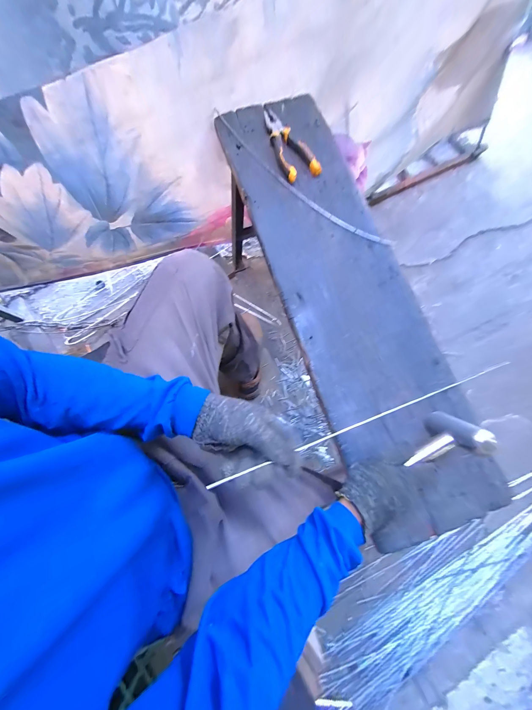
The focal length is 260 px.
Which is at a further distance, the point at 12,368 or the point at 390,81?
the point at 390,81

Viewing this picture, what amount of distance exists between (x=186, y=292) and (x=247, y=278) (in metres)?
0.567

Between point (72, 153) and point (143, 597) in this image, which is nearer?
point (143, 597)

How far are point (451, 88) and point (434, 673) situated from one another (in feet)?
5.372

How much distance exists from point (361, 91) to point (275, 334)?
0.738 meters

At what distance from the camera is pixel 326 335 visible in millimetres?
482

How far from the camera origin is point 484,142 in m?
1.069

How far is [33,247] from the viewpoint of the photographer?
64.9 centimetres

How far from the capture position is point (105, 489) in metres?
0.268

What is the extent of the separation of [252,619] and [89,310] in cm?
97.8

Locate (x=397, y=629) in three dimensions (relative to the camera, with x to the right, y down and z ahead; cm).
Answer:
(36.6, 76.1, 71.0)

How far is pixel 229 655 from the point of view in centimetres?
23.9

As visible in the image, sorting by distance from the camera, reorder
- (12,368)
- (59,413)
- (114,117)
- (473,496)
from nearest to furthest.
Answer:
(12,368) → (59,413) → (473,496) → (114,117)

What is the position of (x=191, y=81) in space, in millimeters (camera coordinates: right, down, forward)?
(-152, -559, 524)

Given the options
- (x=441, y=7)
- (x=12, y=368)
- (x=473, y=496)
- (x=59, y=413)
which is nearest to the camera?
(x=12, y=368)

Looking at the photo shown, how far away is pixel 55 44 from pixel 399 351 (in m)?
0.718

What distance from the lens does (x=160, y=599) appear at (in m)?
0.327

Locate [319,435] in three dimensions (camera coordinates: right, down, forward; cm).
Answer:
(17.0, 25.5, 81.5)

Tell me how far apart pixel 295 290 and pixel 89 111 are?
1.555ft

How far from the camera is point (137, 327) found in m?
0.414

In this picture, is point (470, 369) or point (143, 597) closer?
point (143, 597)

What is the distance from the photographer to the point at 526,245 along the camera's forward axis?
98.0cm

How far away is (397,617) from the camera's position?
717 mm
